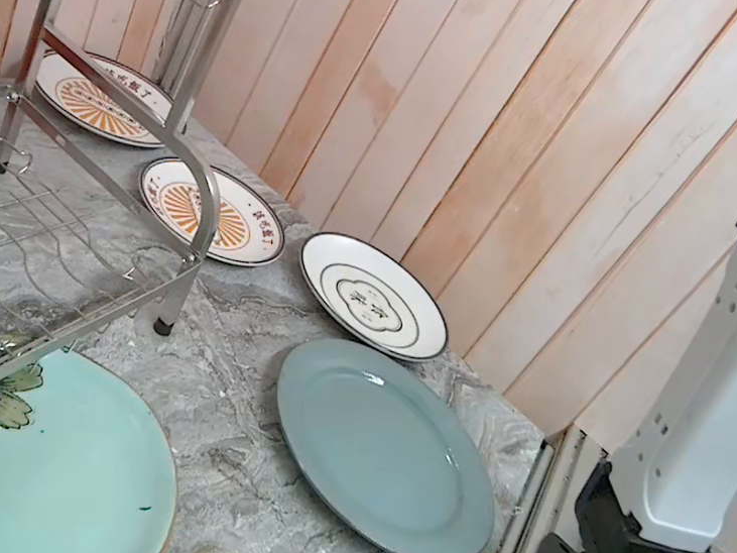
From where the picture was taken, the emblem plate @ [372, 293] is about 83.1 cm away.
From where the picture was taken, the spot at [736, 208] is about 77.8 cm away.
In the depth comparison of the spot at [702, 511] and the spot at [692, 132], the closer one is the spot at [702, 511].
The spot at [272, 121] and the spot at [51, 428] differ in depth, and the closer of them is the spot at [51, 428].
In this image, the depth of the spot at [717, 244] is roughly 79.3 cm.
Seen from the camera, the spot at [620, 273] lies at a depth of 83.8 cm.
